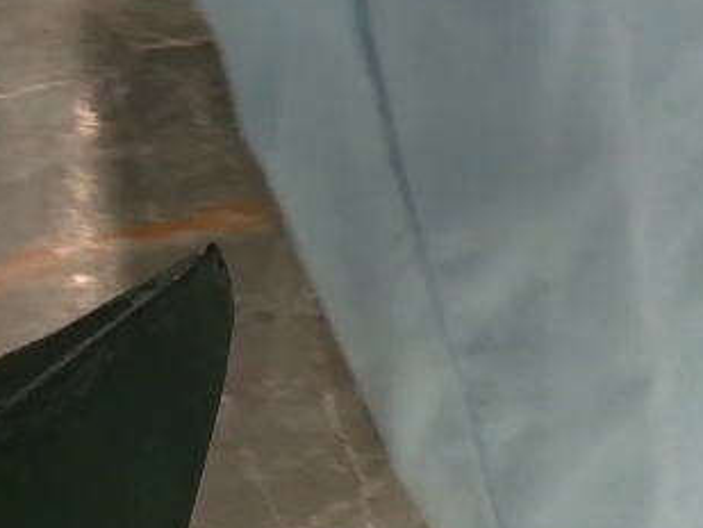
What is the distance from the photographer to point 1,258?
18.4cm

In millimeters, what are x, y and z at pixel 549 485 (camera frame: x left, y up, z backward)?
(-41, -45, -204)

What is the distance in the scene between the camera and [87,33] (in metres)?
0.172

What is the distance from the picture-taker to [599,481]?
0.670 ft

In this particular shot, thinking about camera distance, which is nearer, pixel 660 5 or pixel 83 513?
pixel 83 513

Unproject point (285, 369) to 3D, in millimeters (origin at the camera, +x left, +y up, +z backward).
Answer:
(11, -20, -194)

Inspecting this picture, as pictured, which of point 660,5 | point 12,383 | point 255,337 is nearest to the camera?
point 12,383

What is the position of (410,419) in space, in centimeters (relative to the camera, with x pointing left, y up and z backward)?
(-1.2, -3.0, -19.8)

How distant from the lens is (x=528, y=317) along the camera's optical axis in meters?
0.191

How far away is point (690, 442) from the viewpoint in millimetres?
202

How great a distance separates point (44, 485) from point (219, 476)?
10.3 cm

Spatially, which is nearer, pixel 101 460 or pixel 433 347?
pixel 101 460

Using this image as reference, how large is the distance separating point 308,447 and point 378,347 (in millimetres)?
25

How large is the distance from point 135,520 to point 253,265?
7.3 centimetres

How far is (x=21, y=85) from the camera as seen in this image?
0.573 ft

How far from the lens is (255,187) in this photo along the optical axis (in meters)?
0.182

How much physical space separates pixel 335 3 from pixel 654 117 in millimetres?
63

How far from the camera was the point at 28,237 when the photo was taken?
0.602 ft

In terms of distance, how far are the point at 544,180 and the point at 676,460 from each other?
69 mm

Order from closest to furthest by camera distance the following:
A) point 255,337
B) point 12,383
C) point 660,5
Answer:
point 12,383 → point 660,5 → point 255,337

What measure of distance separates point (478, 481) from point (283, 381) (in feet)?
0.147

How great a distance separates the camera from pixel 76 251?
185 mm
